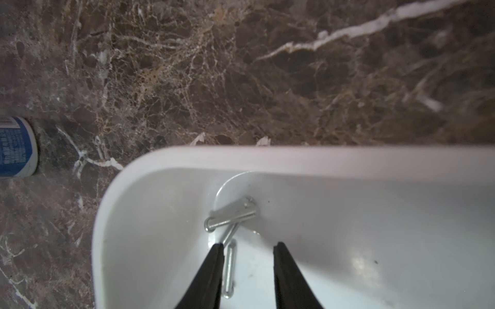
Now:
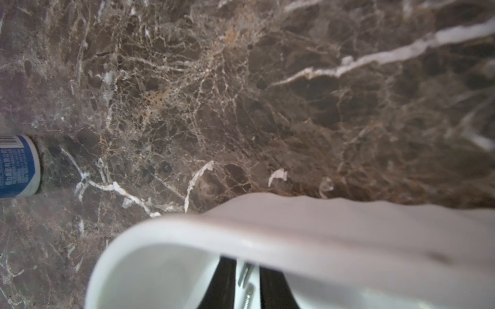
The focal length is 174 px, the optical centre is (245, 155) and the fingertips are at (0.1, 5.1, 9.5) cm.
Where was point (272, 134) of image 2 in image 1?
[258, 105]
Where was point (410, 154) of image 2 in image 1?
[374, 117]
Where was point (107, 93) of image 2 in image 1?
[102, 72]
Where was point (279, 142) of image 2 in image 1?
[264, 112]
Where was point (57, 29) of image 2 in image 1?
[49, 9]
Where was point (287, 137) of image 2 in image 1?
[271, 107]
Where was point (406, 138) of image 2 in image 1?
[371, 103]
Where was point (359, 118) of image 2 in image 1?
[333, 87]
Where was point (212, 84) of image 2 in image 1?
[202, 60]
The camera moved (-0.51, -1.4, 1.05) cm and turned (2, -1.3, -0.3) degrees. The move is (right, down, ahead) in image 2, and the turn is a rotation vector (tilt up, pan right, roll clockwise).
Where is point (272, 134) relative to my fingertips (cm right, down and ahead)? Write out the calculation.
Match in image 1: (258, 105)
Lens distortion: small
With the camera's turn undone = (258, 105) rotated by (-2, 1.3, 0.3) degrees = (262, 112)
Disparity in y = 112 - 134 = -22 px
Pixels from centre = 112 - 155 = -43 px
Depth = (focal length * move down - pixels from centre * move ahead) / disparity = (174 * (-1.4) - (-43) * 1.05) / (-22) = (-243.6 - (-45.15)) / (-22) = -198.45 / (-22) = 9.0 cm
Right of the camera = (x - centre x) * depth / focal length = (272 - 245) * 9.0 / 174 = 1.4 cm
Down from the camera = (y - centre y) * depth / focal length = (134 - 155) * 9.0 / 174 = -1.1 cm
Offset = (right, down, depth) - fingertips = (1.4, -1.1, 9.0) - (0.1, 5.1, 9.5) = (1.3, -6.2, -0.5) cm
Between the fingers? no
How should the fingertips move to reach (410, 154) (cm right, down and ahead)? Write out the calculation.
Match in image 1: (374, 117)
Lens distortion: small
With the camera's turn undone = (374, 117) rotated by (-2, 1.3, 0.3) degrees = (379, 123)
Disparity in x = 379 - 410 = -31 px
Pixels from centre = 379 - 245 = 134 px
Depth = (focal length * move right - pixels from centre * move ahead) / disparity = (174 * (-0.51) - 134 * 1.05) / (-31) = (-88.74 - 140.7) / (-31) = -229.44 / (-31) = 7.4 cm
Right of the camera = (x - centre x) * depth / focal length = (410 - 245) * 7.4 / 174 = 7.0 cm
Down from the camera = (y - centre y) * depth / focal length = (154 - 155) * 7.4 / 174 = 0.0 cm
Offset = (right, down, depth) - fingertips = (7.0, 0.0, 7.4) - (0.1, 5.1, 9.5) = (6.9, -5.1, -2.1) cm
Between the fingers? no
